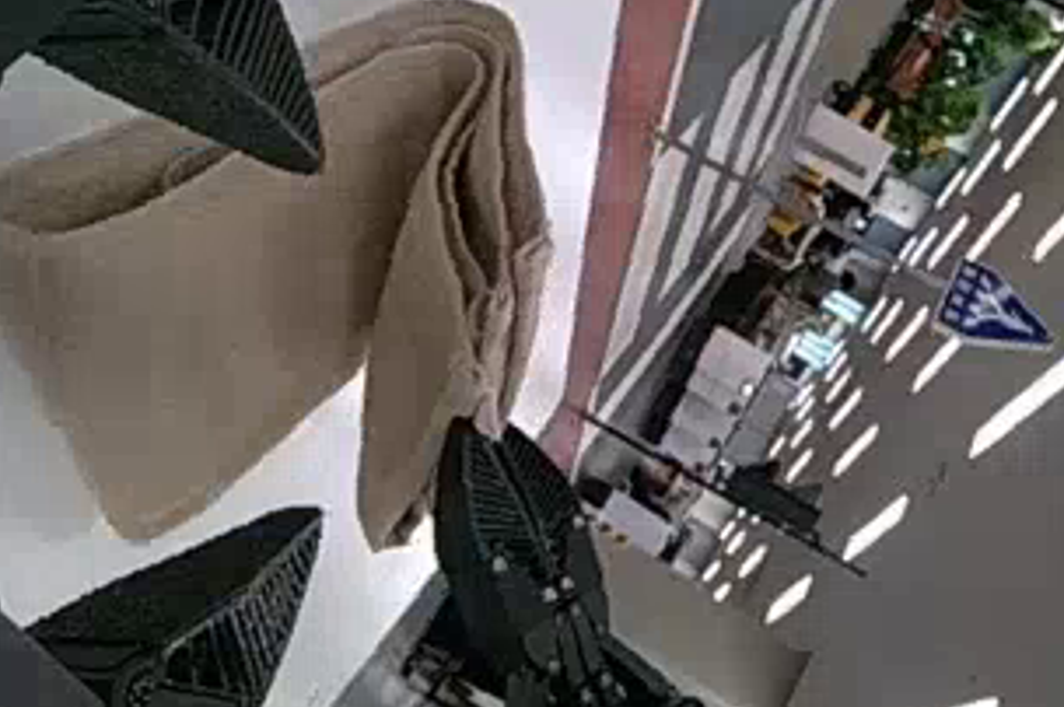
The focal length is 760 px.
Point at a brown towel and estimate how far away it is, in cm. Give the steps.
Location: (201, 278)
Opposite edges: (54, 415), (543, 214)
Size in pixels = √((543 - 54)² + (415 - 214)²) = 529 px
True size ≈ 19.3 cm
Depth = focal length · true size / size in pixels = 760 · 19.3 / 529 = 27.7 cm
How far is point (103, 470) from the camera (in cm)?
29.8
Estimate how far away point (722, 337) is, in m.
8.391
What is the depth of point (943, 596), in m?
4.711
